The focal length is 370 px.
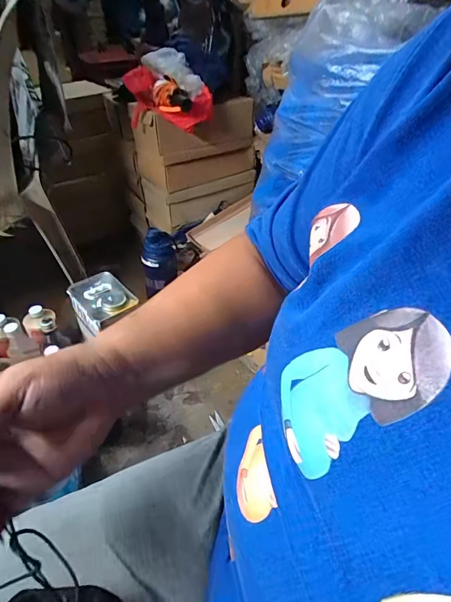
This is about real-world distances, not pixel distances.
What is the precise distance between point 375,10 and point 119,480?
2.582ft

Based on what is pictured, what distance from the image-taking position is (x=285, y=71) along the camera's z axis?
0.918 metres

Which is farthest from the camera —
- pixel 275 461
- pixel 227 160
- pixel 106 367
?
pixel 227 160

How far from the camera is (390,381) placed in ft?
0.498

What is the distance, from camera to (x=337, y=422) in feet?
0.526

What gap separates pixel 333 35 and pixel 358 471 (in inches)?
27.16

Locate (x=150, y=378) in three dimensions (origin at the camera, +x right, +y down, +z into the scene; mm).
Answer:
(-57, 58, 282)

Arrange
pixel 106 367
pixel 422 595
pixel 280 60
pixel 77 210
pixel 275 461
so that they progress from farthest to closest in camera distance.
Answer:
pixel 77 210, pixel 280 60, pixel 106 367, pixel 275 461, pixel 422 595

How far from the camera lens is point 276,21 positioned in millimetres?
863

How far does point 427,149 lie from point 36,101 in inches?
34.54

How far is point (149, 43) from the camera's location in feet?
6.747

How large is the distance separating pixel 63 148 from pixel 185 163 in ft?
1.043

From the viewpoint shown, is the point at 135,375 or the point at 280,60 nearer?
the point at 135,375

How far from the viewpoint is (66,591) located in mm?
242

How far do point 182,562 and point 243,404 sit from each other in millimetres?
131

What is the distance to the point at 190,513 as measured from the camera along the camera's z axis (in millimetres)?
297

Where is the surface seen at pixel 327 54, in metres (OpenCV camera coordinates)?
(0.166, -0.401, 0.606)

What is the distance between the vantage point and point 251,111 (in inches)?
42.93

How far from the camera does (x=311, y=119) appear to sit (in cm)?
68.9

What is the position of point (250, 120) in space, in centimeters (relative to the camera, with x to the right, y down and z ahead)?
(7.3, -53.5, 110.7)

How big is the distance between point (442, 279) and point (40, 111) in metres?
0.925

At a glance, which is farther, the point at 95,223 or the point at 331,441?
the point at 95,223
